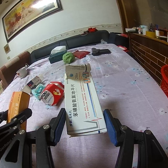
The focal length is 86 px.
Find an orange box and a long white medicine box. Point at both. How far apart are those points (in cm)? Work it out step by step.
Orange box: pixel (18, 102), depth: about 12.8 cm
Long white medicine box: pixel (82, 95), depth: about 12.7 cm
Offset across the image: about 12.2 cm
Depth offset = 12.8 - 12.7 = 0.1 cm
Distance = sqrt(offset across the image^2 + depth offset^2) = sqrt(12.2^2 + 0.1^2) = 12.2 cm
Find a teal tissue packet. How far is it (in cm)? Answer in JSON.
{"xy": [38, 90], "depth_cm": 29.6}
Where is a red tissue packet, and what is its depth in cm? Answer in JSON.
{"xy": [52, 93], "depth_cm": 23.9}
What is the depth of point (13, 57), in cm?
183.1
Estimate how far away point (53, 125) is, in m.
0.078
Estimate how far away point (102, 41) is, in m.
1.292
